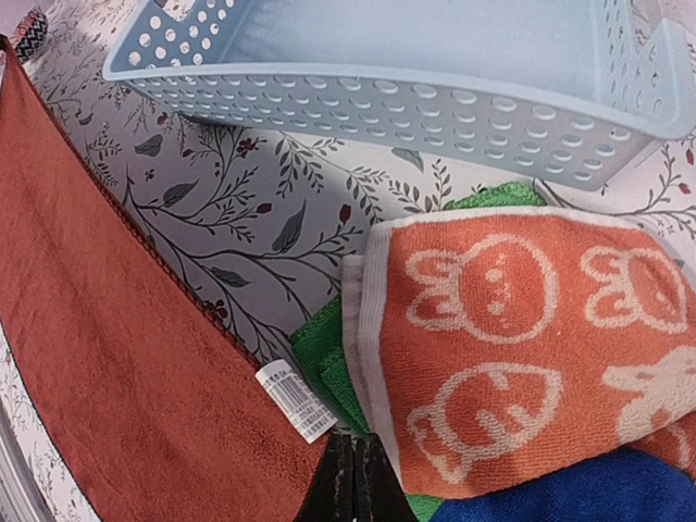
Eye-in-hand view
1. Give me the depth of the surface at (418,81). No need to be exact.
The z-distance from the camera to the surface at (418,81) is 11 cm.
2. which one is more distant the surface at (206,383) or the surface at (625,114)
Comparing the surface at (625,114) and the surface at (206,383), the more distant object is the surface at (206,383).
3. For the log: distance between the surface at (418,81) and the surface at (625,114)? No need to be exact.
A string stretched from the surface at (418,81) to the surface at (625,114) would measure 7 cm.
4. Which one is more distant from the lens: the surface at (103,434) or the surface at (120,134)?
From the camera's viewpoint, the farther of the surface at (103,434) and the surface at (120,134) is the surface at (120,134).
